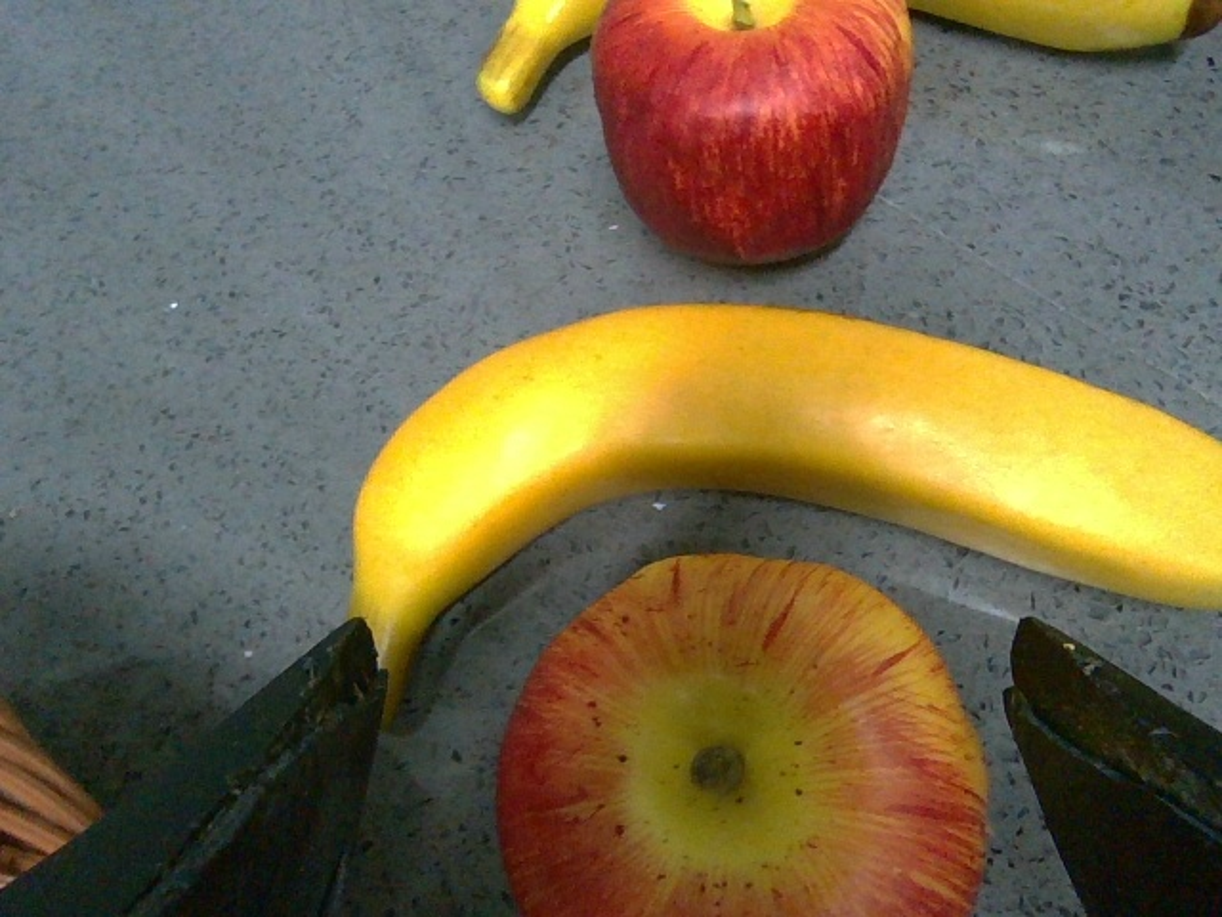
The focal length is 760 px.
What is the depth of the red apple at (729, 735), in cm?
10.1
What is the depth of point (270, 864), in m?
0.072
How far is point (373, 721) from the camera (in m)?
0.093
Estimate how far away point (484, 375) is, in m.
0.165
